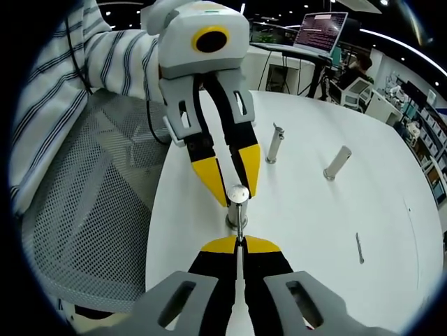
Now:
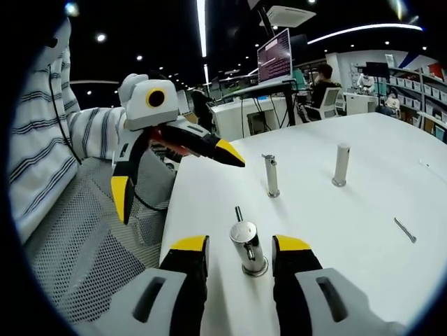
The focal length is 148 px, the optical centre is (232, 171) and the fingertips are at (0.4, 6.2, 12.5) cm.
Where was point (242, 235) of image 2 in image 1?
[237, 197]
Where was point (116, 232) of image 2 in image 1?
[115, 158]
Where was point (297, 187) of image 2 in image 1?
[293, 163]
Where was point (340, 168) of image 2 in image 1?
[335, 165]
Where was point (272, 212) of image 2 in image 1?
[264, 177]
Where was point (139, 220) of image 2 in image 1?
[134, 143]
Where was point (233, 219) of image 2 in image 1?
[232, 170]
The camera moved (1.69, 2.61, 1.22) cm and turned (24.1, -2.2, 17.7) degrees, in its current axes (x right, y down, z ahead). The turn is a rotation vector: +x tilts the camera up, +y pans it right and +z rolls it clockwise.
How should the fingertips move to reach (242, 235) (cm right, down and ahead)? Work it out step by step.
Match in image 1: (237, 197)
Lens distortion: too large to triangulate
Estimated depth ≈ 9.1 cm
Right of the camera ≈ 0.6 cm
Down from the camera ≈ 4.2 cm
Offset = (right, down, depth) - fingertips = (0.6, 4.2, 9.1) - (0.4, 6.2, 12.5) = (0.2, -2.0, -3.4) cm
Would closing now pinch that exact spot? no
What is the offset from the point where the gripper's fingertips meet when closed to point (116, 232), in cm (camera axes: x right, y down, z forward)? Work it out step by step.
Match in image 1: (115, 158)
Lens distortion: too large to triangulate
Estimated depth ≈ 15.6 cm
Right of the camera ≈ -17.5 cm
Down from the camera ≈ 9.2 cm
Offset = (right, down, depth) - fingertips = (-17.5, 9.2, 15.6) - (0.4, 6.2, 12.5) = (-17.9, 3.0, 3.1) cm
Would closing now pinch that exact spot? no
